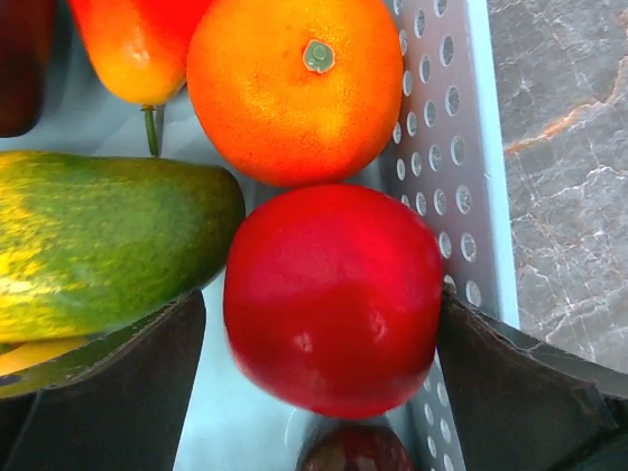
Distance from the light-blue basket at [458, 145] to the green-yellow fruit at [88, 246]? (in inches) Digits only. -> 4.6
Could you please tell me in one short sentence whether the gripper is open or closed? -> The gripper is open.
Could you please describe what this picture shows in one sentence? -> A gripper with two dark fingers is positioned around a round red fruit in a pale basket with perforated sides, which also holds an orange, a large green-and-yellow fruit and other produce, on a grey marbled surface.
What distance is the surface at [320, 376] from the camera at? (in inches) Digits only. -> 4.8
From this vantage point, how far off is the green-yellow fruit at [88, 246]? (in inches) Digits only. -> 5.1
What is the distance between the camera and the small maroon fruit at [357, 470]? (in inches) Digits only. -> 6.5
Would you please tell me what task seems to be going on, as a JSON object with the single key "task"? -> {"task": "picking up or placing a round red fruit in a basket of produce"}
